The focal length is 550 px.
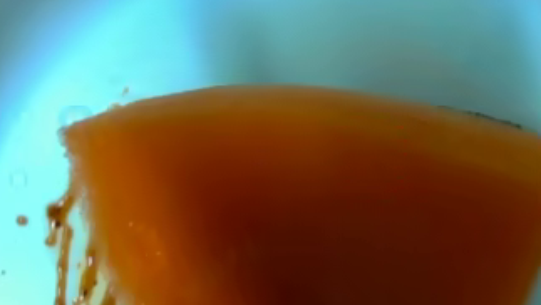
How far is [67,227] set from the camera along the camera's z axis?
104mm

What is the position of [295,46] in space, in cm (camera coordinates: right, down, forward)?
(0.5, -2.0, 10.6)

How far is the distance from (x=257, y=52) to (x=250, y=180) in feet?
0.098

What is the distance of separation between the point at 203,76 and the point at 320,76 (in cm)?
2.3

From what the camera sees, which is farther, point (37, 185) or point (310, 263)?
point (37, 185)

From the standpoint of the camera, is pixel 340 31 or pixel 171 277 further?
pixel 340 31

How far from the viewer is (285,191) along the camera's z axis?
0.277 ft

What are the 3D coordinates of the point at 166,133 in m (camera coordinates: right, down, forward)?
(-0.017, -0.003, 0.092)

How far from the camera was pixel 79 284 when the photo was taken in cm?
10.6

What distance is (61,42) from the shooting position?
0.319ft

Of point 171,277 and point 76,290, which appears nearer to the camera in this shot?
point 171,277

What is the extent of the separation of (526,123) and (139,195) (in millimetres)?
88

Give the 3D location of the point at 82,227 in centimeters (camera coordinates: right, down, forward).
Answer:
(-3.5, 1.4, 10.4)

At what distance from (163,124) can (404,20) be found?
5.3 centimetres

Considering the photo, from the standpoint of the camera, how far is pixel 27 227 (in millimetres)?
103

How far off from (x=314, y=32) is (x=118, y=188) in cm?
4.7

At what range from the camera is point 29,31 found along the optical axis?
9.4 cm

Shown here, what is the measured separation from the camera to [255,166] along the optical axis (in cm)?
8.7

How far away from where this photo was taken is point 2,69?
95mm

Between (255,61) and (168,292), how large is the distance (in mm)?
46

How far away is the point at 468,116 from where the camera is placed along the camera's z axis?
0.383 feet
